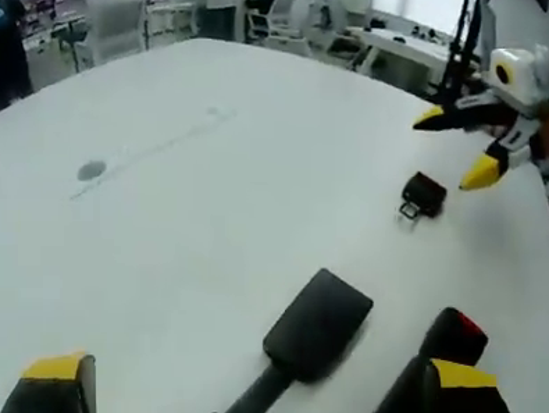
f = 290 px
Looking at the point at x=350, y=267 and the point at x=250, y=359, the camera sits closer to the point at x=250, y=359.
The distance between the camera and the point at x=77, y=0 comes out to 2253 millimetres.
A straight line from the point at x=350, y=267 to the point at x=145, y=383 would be 201 millimetres long.
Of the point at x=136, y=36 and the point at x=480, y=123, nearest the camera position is the point at x=480, y=123.
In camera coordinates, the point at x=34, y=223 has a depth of 258 millimetres.
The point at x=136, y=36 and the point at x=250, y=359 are 2817 millimetres apart.
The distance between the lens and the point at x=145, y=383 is 167 millimetres.
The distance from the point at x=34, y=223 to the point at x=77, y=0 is 3753 millimetres.
